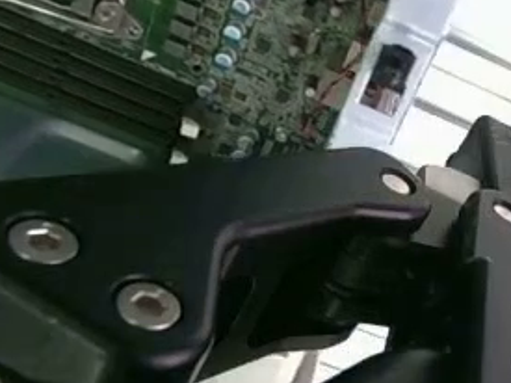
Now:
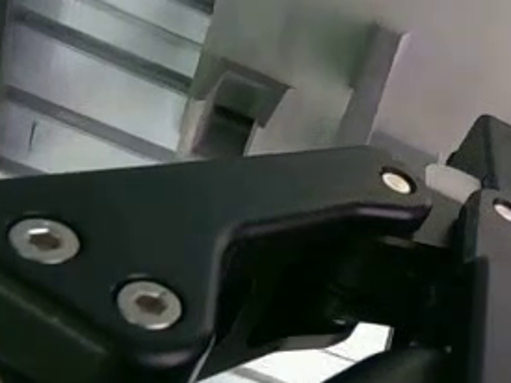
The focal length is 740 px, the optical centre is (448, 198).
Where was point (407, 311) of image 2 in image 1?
on the gripper
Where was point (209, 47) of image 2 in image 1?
out of view
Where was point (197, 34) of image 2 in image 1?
out of view
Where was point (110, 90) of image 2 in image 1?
hidden
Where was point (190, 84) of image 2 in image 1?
out of view
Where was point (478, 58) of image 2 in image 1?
out of view
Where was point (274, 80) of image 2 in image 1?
out of view
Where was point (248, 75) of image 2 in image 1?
out of view
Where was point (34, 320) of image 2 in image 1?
on the gripper
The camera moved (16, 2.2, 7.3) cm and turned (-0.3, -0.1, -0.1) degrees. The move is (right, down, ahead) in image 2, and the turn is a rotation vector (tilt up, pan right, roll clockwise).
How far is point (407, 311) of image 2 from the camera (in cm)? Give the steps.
Match in image 1: it moves with the camera, so can't triangulate
Depth by eye ≈ 11.7 cm
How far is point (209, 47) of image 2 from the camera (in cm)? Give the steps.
Match in image 1: out of view, so can't triangulate
Depth by eye ≈ 30.8 cm
